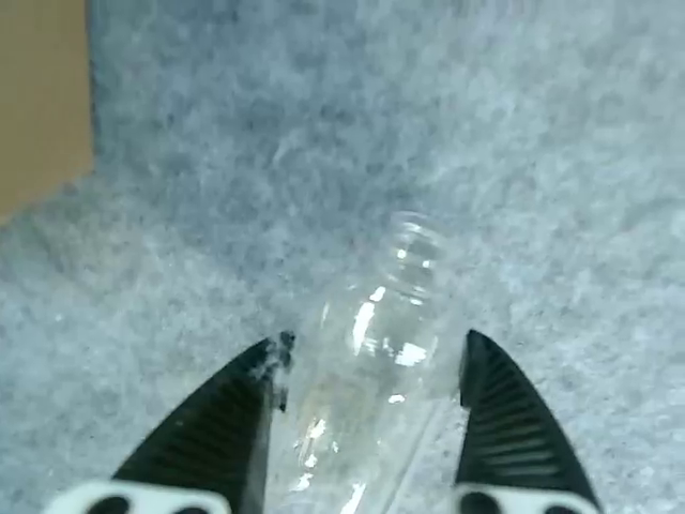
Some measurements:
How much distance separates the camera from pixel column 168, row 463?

Roughly 0.081 m from the viewpoint.

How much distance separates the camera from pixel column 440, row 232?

Roughly 0.125 m from the viewpoint.

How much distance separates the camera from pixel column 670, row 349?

Roughly 0.137 m from the viewpoint.

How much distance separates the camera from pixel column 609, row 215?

Roughly 0.121 m from the viewpoint.

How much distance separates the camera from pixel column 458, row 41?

Roughly 0.105 m from the viewpoint.

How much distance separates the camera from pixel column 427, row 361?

Roughly 0.131 m from the viewpoint.

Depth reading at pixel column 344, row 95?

Around 0.112 m.

